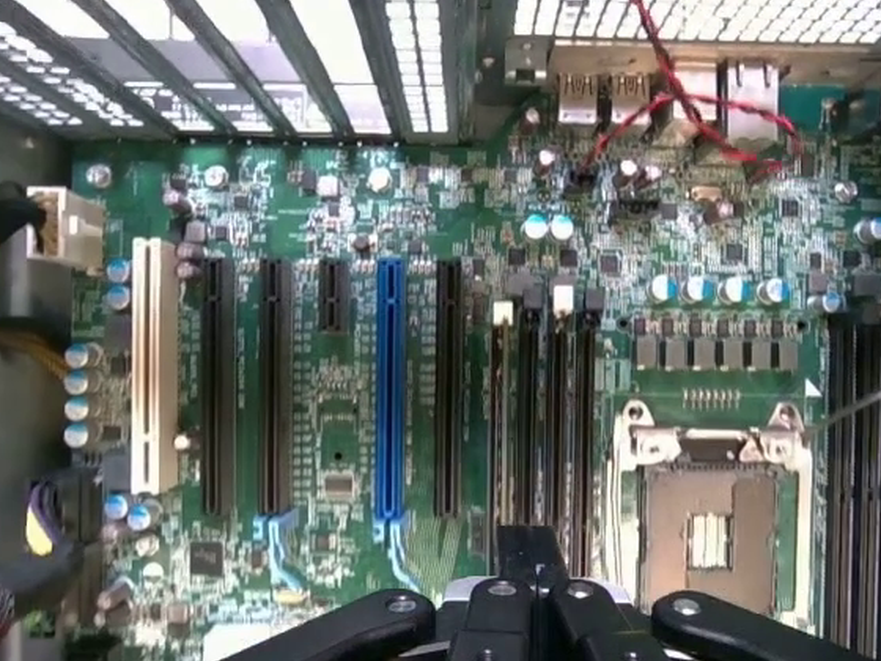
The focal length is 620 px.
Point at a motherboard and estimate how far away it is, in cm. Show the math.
Position in the image: (356, 358)
Edges: (70, 422), (826, 354)
Apparent size = sqrt((826 - 70)^2 + (422 - 354)^2) = 759 px
Physical size ≈ 27.6 cm
Depth = focal length * physical size / apparent size = 620 * 27.6 / 759 = 22.5 cm
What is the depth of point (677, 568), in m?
0.225
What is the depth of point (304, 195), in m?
0.222
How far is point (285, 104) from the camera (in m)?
0.194
